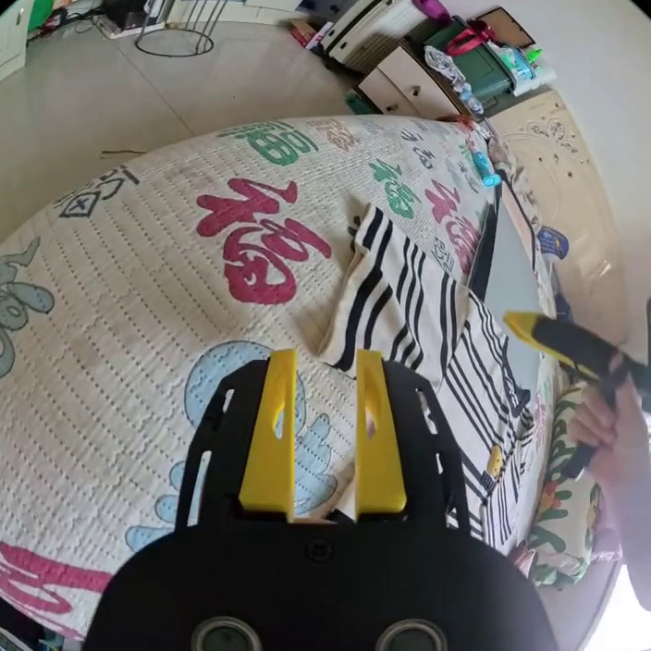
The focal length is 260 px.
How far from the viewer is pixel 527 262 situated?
3.371 feet

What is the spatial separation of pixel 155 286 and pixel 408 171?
510mm

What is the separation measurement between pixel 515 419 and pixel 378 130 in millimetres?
745

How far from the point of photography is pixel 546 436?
2.894ft

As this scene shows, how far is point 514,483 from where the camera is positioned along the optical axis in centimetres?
48.4

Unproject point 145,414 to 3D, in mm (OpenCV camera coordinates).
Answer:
(-127, 60, 149)

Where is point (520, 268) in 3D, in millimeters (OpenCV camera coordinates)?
(785, -244, 866)

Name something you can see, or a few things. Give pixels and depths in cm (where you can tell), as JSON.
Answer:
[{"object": "bedspread", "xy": [111, 310], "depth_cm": 14.8}, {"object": "shirt", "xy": [398, 300]}, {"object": "wire stand", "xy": [176, 32]}]

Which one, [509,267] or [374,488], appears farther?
[509,267]

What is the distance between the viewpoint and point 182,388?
170mm

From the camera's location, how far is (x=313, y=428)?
0.763 ft

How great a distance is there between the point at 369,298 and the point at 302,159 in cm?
19.7

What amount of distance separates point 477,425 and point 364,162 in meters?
0.488

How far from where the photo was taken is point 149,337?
0.163m

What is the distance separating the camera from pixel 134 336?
0.156 metres

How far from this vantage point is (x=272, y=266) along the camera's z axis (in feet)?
0.781

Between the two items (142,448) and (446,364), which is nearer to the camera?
(142,448)

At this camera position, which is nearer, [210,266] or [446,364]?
[210,266]
